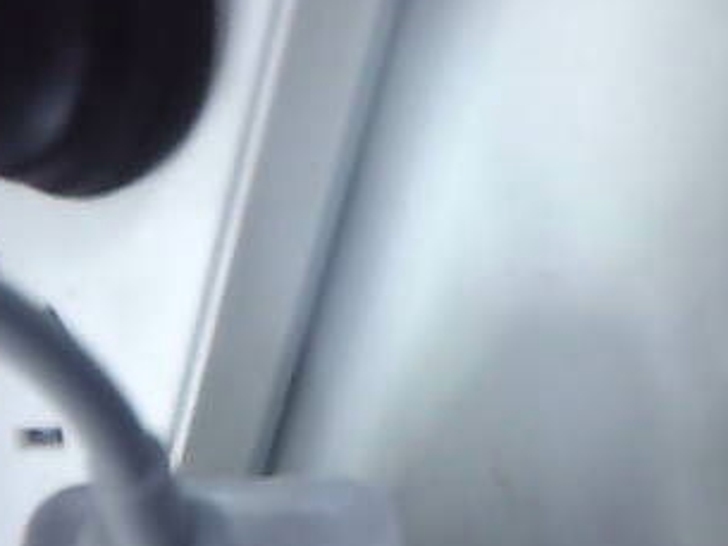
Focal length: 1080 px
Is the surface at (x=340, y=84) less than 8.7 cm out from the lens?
no
